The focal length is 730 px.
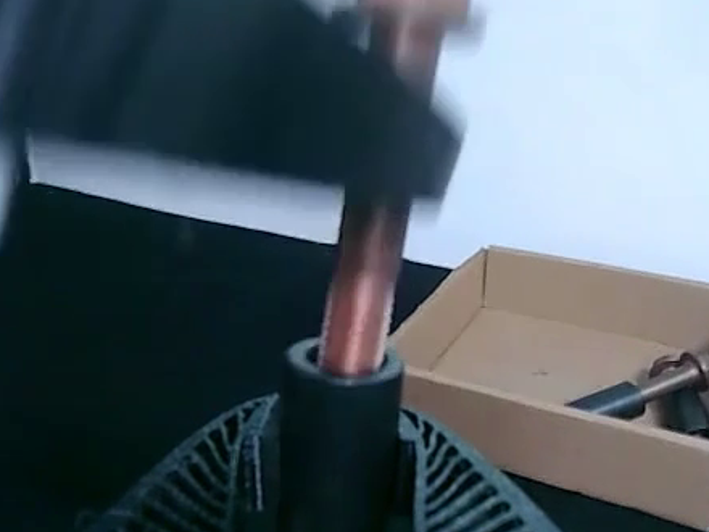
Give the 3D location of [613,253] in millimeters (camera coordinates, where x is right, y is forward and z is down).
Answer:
(165, 470, -8)

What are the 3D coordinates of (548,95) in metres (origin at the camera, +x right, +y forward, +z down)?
(0.119, 0.458, -0.104)

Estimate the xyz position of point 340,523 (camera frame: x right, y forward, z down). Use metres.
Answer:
(-0.002, 0.118, 0.042)

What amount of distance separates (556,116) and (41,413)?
34.2 centimetres

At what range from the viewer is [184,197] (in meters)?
0.64

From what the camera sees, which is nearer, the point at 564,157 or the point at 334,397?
the point at 334,397

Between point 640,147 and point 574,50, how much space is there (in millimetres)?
70

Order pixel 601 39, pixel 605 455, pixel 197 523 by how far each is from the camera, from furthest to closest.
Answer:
pixel 601 39
pixel 605 455
pixel 197 523

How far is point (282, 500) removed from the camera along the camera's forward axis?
0.12 meters

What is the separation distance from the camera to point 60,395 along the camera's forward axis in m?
0.39

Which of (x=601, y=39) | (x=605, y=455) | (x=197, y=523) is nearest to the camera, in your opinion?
(x=197, y=523)

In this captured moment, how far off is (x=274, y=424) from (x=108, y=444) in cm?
25.8

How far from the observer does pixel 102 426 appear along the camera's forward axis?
360 millimetres

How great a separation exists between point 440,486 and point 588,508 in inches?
8.63

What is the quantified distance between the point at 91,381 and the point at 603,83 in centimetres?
34.1

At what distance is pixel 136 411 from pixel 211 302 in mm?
131

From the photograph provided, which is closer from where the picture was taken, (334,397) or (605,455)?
(334,397)

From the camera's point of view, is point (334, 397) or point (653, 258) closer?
point (334, 397)

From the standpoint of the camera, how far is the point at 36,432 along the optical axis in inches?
14.06

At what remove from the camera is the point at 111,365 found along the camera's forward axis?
0.42m

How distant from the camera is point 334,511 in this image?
11.7 cm

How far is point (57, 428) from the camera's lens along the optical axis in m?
0.36

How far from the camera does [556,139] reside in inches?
18.23
